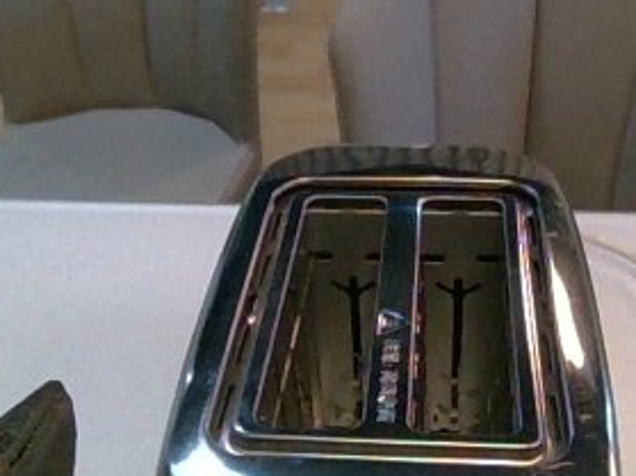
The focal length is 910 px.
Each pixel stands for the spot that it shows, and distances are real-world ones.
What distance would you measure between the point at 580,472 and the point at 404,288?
10.8cm

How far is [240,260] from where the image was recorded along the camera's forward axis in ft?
1.263

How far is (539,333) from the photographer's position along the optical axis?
0.339 m

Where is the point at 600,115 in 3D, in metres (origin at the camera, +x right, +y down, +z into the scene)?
(0.352, -0.153, 1.108)

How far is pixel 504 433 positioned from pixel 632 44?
0.875 m

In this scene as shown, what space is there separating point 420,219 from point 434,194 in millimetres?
18

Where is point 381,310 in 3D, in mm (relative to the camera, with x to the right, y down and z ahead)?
(25, 28, 351)

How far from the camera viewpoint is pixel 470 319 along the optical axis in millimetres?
449

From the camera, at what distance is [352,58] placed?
1.028 meters

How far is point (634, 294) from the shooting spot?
0.648m

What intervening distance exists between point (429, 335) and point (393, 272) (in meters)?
0.088

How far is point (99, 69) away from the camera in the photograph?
1.544 meters

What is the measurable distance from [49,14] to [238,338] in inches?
49.71

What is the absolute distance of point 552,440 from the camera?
29.3cm

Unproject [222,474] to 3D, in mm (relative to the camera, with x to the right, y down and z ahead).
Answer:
(-30, 76, 293)

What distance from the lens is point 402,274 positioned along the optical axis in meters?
0.370

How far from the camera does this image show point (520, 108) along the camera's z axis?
1138 mm
